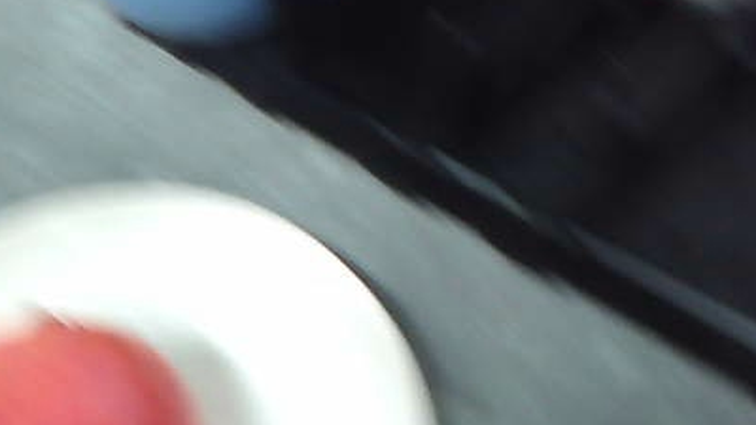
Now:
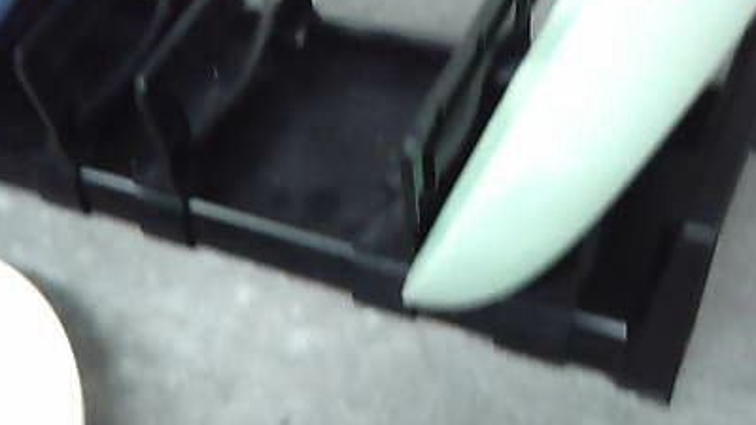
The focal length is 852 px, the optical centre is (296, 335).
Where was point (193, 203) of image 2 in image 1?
[581, 236]
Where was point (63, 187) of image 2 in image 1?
[404, 170]
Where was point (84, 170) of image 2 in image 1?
[444, 162]
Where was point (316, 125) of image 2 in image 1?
[744, 166]
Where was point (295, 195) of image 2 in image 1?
[709, 255]
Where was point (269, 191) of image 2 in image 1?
[673, 241]
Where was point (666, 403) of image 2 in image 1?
out of view
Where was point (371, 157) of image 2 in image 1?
out of view
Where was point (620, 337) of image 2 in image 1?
out of view
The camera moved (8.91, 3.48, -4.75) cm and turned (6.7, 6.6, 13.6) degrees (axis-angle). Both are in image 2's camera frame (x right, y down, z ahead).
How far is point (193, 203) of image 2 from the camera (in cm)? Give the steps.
In image 1: (581, 236)
Lens distortion: small
Without the rotation = (581, 236) rotated by (-6.7, -6.6, -13.6) degrees = (456, 286)
Parallax in x = 456 - 193 = 263 px
Pixels from centre = 456 - 296 = 160 px
Depth = (focal length * move right - pixels from centre * move ahead) / parallax = (852 * 8.91 - 160 * (-4.75)) / 263 = (7591.32 - (-760)) / 263 = 8351.32 / 263 = 31.8 cm
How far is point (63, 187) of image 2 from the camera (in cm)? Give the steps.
In image 1: (404, 170)
Lens distortion: small
Without the rotation = (404, 170) rotated by (-6.7, -6.6, -13.6) degrees = (276, 263)
Parallax in x = 276 - 63 = 213 px
Pixels from centre = 276 - 296 = -20 px
Depth = (focal length * move right - pixels from centre * move ahead) / parallax = (852 * 8.91 - (-20) * (-4.75)) / 213 = (7591.32 - 95) / 213 = 7496.32 / 213 = 35.2 cm
